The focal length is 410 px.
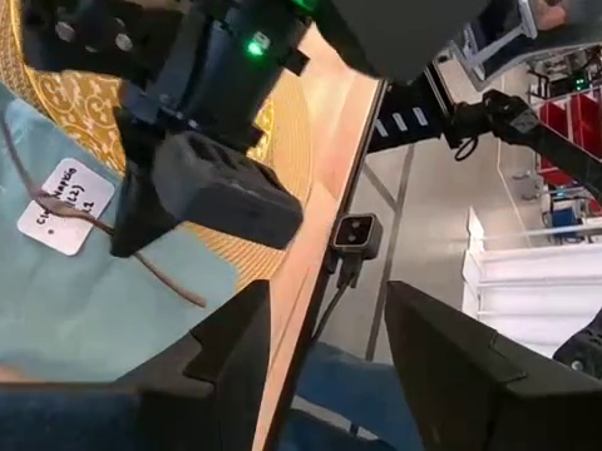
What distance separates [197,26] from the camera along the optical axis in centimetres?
16.2

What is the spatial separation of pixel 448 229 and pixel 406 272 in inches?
32.49

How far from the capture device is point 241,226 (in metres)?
0.143

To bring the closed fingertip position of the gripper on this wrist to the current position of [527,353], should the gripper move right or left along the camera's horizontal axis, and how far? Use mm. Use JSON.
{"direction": "right", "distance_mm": 30}

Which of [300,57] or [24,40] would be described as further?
[300,57]

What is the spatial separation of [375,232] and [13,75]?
1.154ft

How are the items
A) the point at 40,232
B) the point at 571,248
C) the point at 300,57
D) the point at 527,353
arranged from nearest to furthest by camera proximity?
the point at 527,353
the point at 300,57
the point at 40,232
the point at 571,248

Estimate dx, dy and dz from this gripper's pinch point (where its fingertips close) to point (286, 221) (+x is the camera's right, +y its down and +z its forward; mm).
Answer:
(-12, -22, 42)

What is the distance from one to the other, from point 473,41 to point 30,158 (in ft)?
8.292

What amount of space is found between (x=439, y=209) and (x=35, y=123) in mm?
2982

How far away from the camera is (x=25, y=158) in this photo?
0.750 ft

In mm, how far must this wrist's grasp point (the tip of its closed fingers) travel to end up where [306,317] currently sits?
327

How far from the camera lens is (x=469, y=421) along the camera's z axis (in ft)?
0.215

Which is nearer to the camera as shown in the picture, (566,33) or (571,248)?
(566,33)

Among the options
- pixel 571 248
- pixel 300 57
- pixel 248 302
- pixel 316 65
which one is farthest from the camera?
pixel 571 248

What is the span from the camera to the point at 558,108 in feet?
13.423

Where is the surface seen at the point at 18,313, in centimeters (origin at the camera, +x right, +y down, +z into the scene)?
(-15.8, 4.9, 22.0)

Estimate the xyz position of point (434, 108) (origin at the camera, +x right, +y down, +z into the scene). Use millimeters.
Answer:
(258, -227, 794)

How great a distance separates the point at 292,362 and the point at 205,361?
0.357 meters

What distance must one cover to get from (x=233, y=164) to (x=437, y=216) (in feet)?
9.668

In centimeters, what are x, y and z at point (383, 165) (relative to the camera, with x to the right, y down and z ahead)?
(47.6, -34.6, 238.2)

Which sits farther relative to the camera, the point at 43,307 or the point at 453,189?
the point at 453,189

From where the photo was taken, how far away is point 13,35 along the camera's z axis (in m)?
0.235

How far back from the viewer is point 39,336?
22.7 centimetres

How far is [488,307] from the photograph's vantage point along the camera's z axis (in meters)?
3.192

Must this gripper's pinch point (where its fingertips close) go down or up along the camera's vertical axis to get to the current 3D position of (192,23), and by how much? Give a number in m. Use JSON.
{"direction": "up", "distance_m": 0.102}

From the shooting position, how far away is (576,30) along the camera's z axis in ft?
6.633
